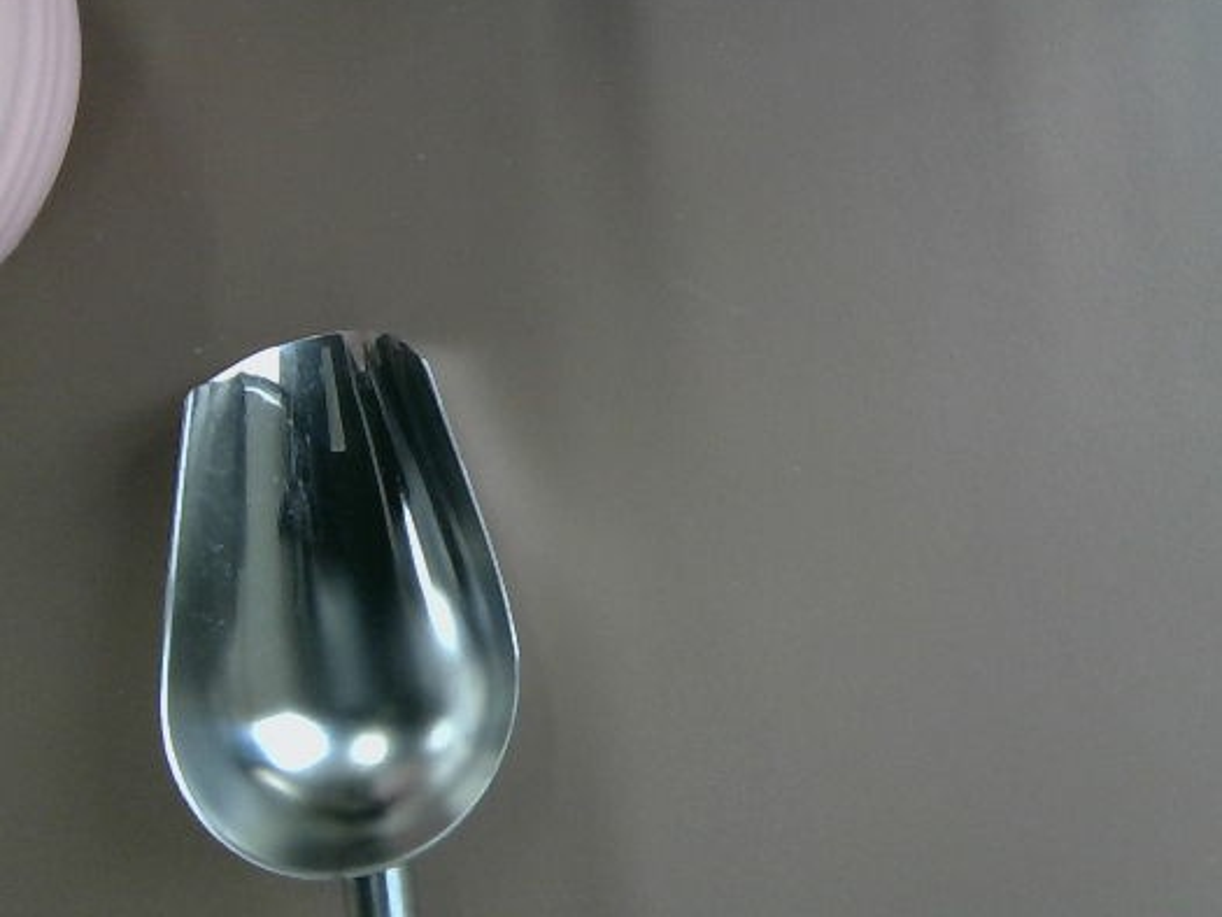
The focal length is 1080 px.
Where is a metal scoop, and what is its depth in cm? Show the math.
Pixel: (338, 666)
Edges: (165, 614), (513, 633)
Size in pixels = sqrt((513 - 165)^2 + (633 - 614)^2) = 349 px
Real size ≈ 9.5 cm
Distance = focal length * real size / size in pixels = 1080 * 9.5 / 349 = 29.4 cm
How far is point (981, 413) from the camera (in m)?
0.330
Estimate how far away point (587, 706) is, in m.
0.331
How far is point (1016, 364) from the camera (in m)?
0.330
